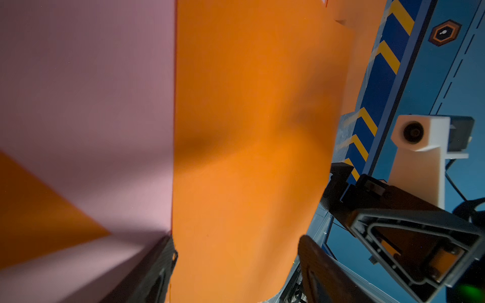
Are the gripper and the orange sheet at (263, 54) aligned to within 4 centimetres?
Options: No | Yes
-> No
